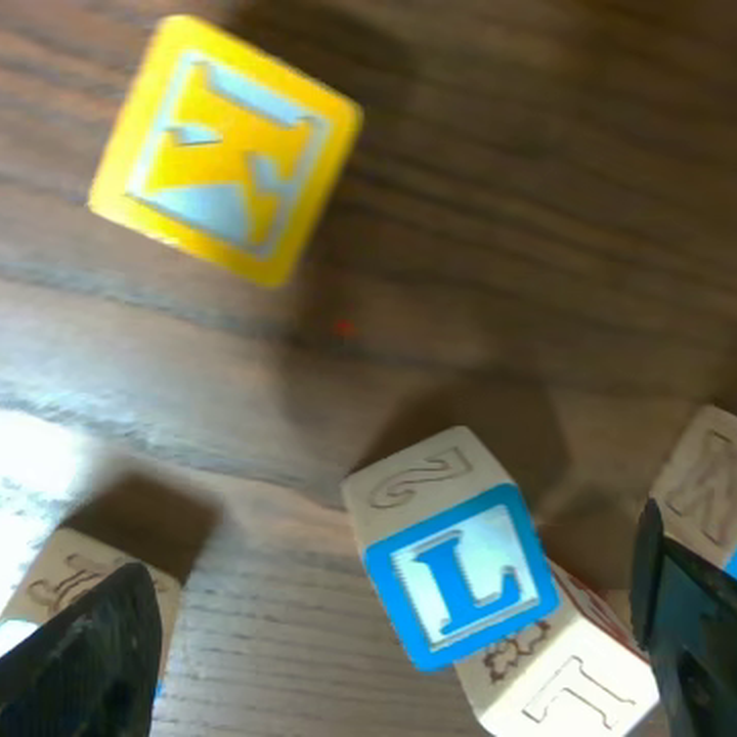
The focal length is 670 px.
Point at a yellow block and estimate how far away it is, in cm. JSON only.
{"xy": [234, 132], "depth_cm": 9.6}
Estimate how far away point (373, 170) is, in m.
0.132
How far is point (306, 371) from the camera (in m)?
0.140
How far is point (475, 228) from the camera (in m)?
0.138
